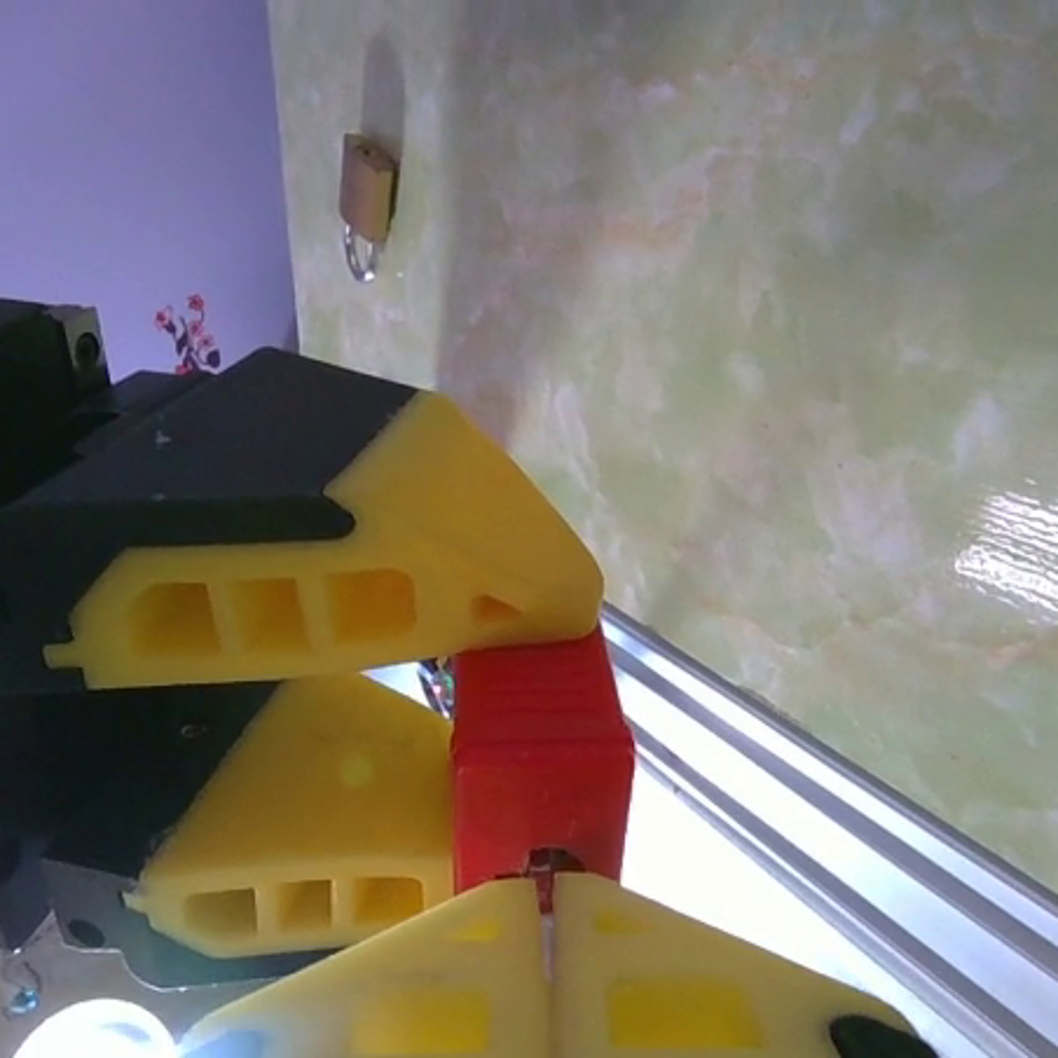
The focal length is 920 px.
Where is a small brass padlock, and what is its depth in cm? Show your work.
Location: (368, 174)
Edges: (361, 279), (371, 142)
Span in pixels = √((371 - 361)² + (279 - 142)²) = 137 px
Real span ≈ 7.4 cm
Distance = focal length × real span / span in pixels = 920 × 7.4 / 137 = 49.7 cm
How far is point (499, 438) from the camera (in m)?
0.434
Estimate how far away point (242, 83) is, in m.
0.669
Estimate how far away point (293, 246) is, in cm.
62.4
